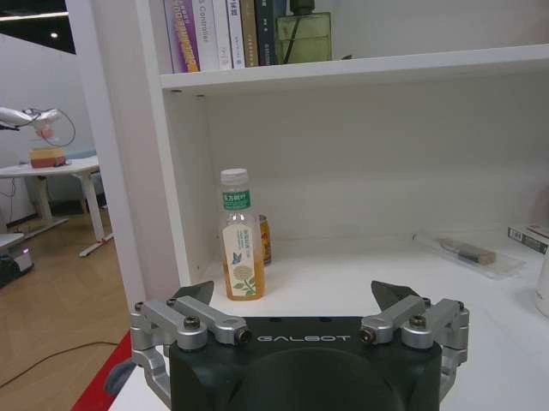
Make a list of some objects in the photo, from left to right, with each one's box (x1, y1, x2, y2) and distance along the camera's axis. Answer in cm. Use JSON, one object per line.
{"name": "brown cardboard box", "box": [29, 147, 65, 168], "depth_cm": 285.1}
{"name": "book", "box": [164, 0, 199, 73], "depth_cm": 49.9}
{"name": "book", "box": [192, 0, 220, 71], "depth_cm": 50.2}
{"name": "book", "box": [213, 0, 232, 70], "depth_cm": 49.2}
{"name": "plastic tea bottle", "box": [220, 169, 264, 301], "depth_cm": 50.4}
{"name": "book", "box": [226, 0, 245, 68], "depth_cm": 49.7}
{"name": "book", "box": [240, 0, 259, 67], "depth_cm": 48.9}
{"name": "book", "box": [255, 0, 287, 66], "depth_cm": 48.7}
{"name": "orange can", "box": [259, 215, 271, 265], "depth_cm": 62.7}
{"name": "green glass bottle", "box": [276, 0, 332, 64], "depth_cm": 54.9}
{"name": "clear plastic packet", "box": [412, 232, 526, 280], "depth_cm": 56.5}
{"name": "book", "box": [508, 226, 549, 254], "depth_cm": 66.0}

